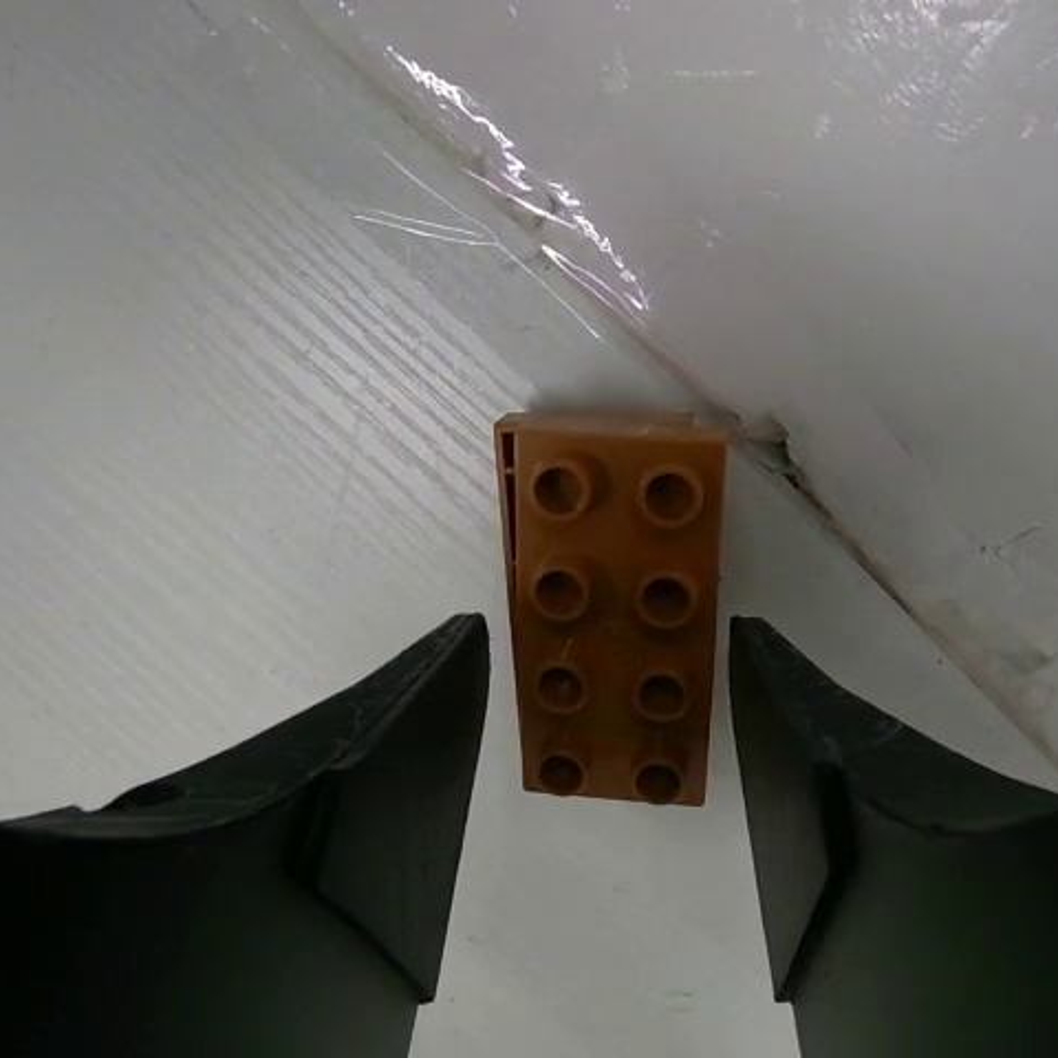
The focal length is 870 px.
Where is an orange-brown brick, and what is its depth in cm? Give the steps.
Position in the image: (613, 497)
Opposite edges: (510, 609), (715, 609)
Apparent size = 715 - 510 = 205 px
Real size ~ 3.1 cm
Distance = focal length * real size / apparent size = 870 * 3.1 / 205 = 13.2 cm
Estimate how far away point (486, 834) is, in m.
0.180
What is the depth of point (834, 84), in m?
0.122
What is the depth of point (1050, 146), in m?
0.121
